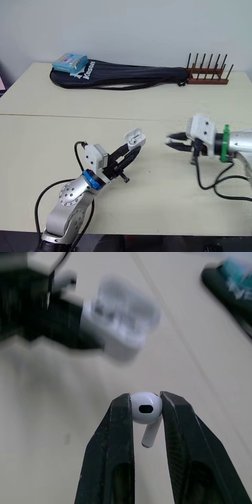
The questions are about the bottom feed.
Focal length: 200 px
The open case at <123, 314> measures 47 millimeters across.
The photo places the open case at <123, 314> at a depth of 147 millimeters.
